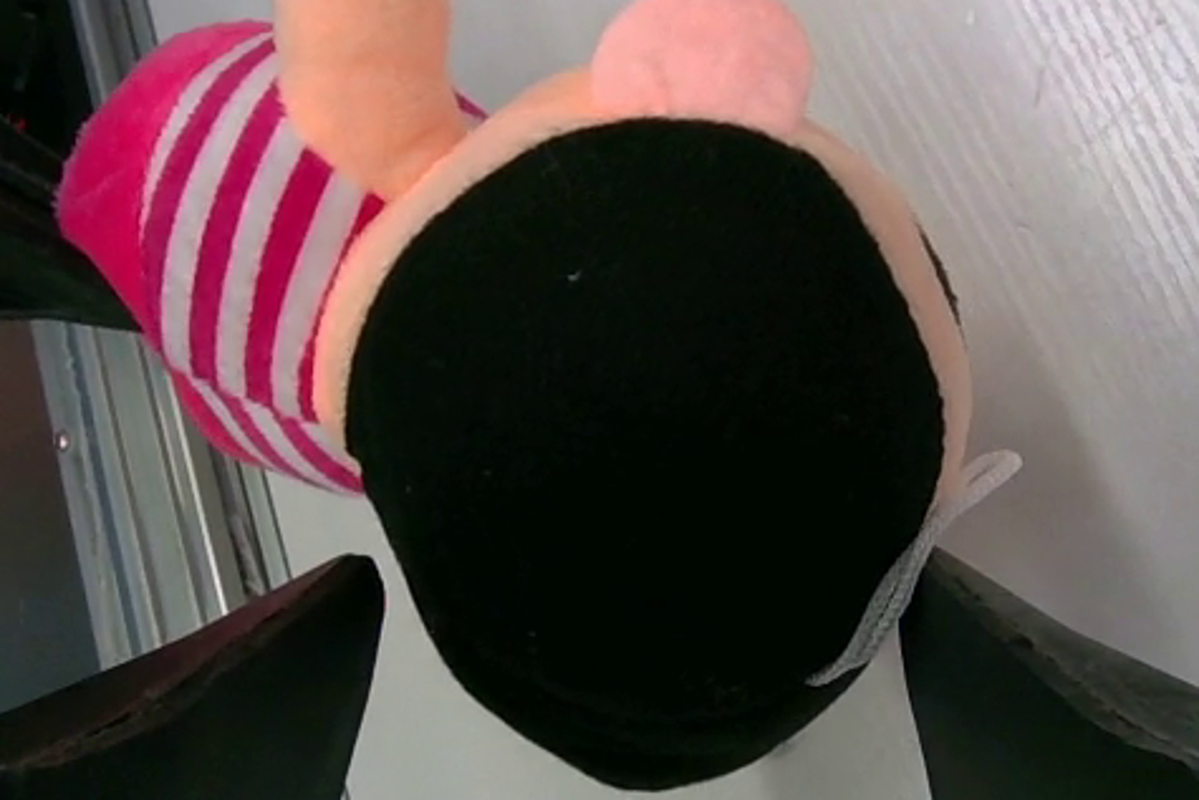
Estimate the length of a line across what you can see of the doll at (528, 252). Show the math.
Real size ≈ 12.6 cm
Endpoints: (276, 5), (898, 615)
Size in the image = √((898 − 276)² + (615 − 5)²) = 871 px
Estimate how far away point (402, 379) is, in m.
0.12
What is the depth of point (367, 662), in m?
0.14
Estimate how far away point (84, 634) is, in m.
0.43
